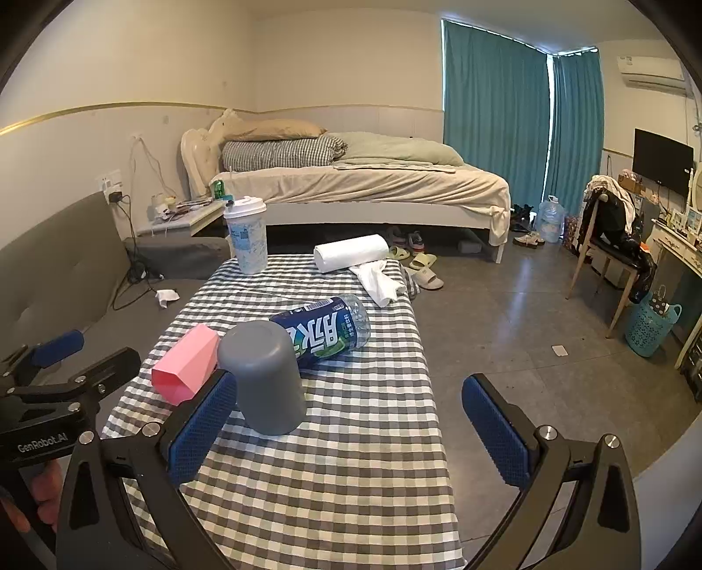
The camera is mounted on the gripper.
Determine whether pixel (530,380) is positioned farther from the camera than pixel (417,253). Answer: No
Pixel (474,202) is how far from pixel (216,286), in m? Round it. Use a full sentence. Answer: In the real scene, pixel (216,286) and pixel (474,202) are separated by 1.6 meters, point to point.
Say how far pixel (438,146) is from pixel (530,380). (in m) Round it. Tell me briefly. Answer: Straight-line distance, pixel (438,146) to pixel (530,380): 1.9 meters.
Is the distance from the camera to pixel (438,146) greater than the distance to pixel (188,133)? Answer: Yes
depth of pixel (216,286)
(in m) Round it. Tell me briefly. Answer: The depth at pixel (216,286) is 0.5 meters.
